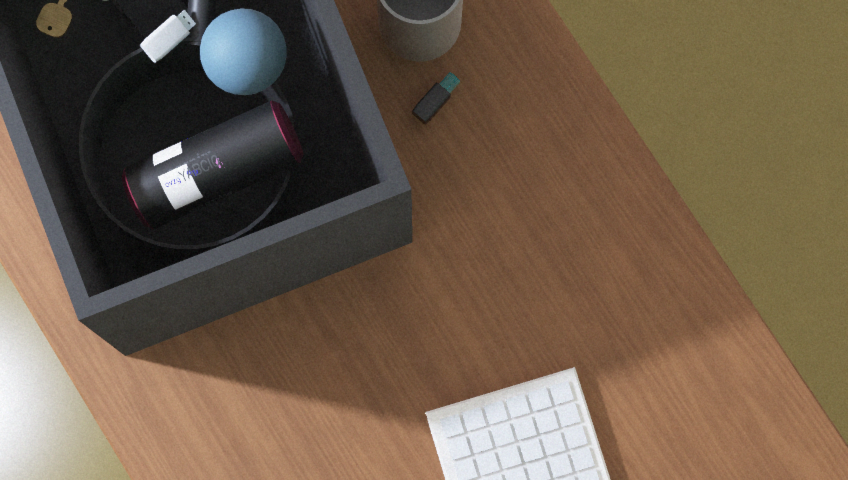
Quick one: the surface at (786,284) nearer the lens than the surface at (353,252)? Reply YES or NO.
NO
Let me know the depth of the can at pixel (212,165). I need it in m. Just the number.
1.4
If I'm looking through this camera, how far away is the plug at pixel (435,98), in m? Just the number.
1.6
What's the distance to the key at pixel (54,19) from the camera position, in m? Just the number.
1.6
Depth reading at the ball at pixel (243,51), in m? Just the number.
1.4
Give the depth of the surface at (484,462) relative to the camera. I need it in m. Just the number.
1.5
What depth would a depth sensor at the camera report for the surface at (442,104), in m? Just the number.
1.6
